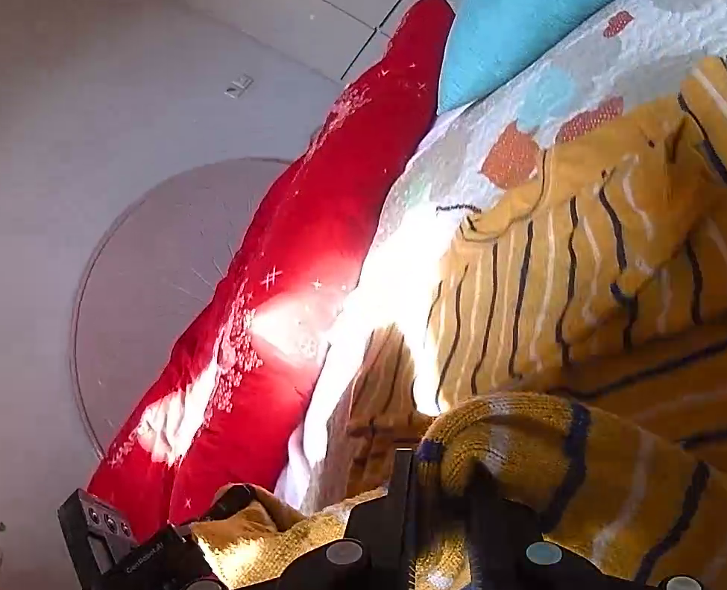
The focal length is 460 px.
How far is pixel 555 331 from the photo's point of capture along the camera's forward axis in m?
0.244

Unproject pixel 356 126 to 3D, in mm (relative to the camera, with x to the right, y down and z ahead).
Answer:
(-21, -338, 875)

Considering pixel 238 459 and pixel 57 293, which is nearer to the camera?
pixel 238 459

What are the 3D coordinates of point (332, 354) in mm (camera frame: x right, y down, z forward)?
(-49, 94, 716)

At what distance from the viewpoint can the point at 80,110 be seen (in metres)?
1.648

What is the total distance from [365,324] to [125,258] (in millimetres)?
1293

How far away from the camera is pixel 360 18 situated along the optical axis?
209.6 cm

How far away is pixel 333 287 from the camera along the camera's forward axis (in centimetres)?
75.5

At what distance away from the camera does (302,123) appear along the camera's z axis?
2.273 meters

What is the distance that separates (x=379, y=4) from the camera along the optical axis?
6.556ft

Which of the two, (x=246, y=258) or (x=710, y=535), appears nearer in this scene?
(x=710, y=535)

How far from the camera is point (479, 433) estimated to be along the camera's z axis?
110mm

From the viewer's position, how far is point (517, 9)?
478 millimetres

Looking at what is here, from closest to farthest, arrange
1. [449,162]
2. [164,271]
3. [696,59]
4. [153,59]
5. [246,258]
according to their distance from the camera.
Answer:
[696,59] → [449,162] → [246,258] → [164,271] → [153,59]

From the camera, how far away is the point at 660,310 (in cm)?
18.5

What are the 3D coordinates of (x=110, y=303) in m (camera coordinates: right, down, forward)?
(-0.909, 0.009, 1.459)

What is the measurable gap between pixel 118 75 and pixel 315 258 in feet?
6.107

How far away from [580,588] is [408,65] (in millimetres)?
1085

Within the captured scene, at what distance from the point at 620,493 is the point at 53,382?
1631 millimetres

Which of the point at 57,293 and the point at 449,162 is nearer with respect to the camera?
the point at 449,162

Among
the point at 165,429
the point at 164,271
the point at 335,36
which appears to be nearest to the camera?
the point at 165,429

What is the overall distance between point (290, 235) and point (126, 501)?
70.7 centimetres

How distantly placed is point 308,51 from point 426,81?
1755mm
